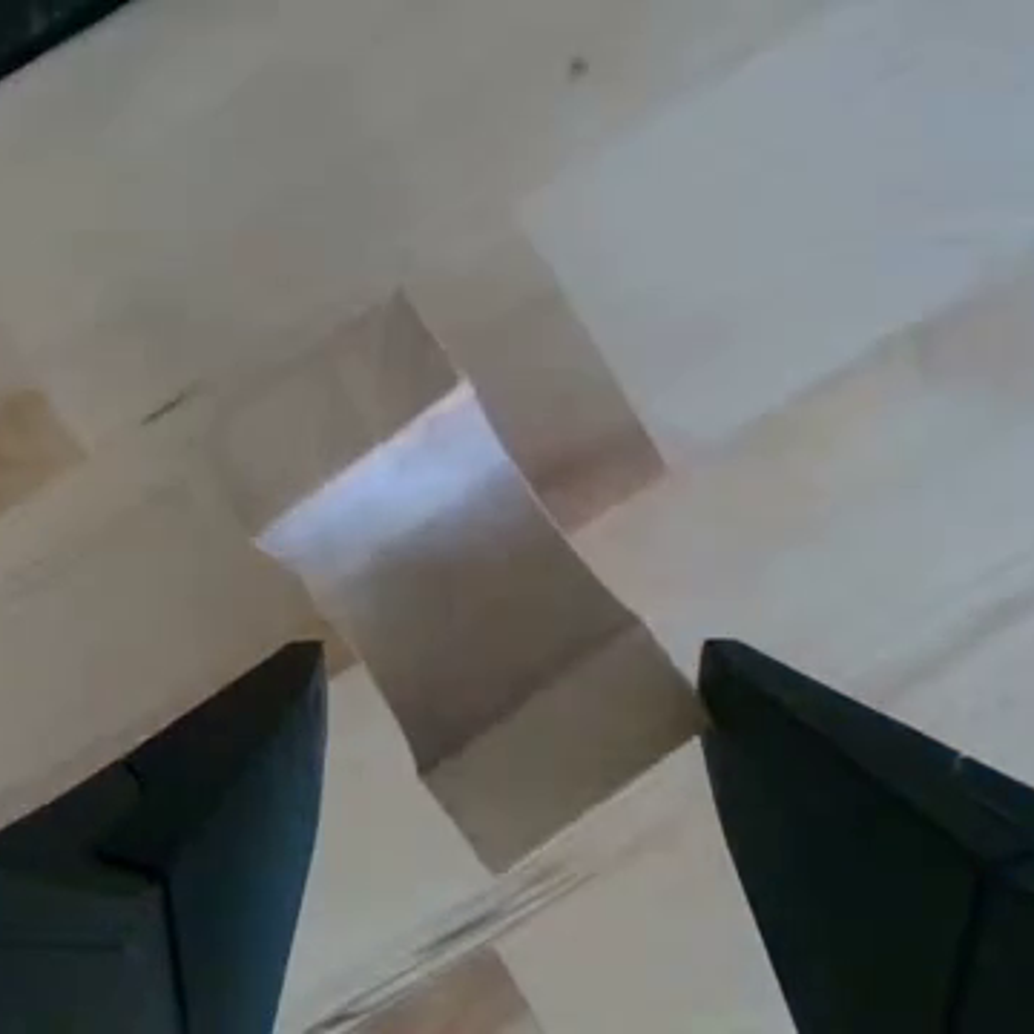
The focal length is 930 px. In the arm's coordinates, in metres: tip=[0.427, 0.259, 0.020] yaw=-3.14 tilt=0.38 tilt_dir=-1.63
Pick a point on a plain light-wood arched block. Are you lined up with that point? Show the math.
Plain light-wood arched block: at (475, 621)
Where the gripper would land: (523, 677)
Gap right in the image ~ -0.005 m
Gap up in the image ~ 0.006 m
Image right, in the arm's axes = (cos(yaw), sin(yaw)) = (cos(-3.14), sin(-3.14)) = (-1.000, -0.002)
Image up, in the arm's axes = (-sin(yaw), cos(yaw)) = (0.002, -1.000)
Move = gap right * image right + gap up * image up = -0.005 * (-1.000, -0.002) + 0.006 * (0.002, -1.000) = (0.005, -0.006) m
Target = tip + move = (0.427, 0.259) + (0.005, -0.006) = (0.432, 0.253) m
Length of the move = sqrt(0.005**2 + (-0.006)**2) = 0.008 m
Lined up (within 0.02 m)? 0.008 < 0.02, so yes
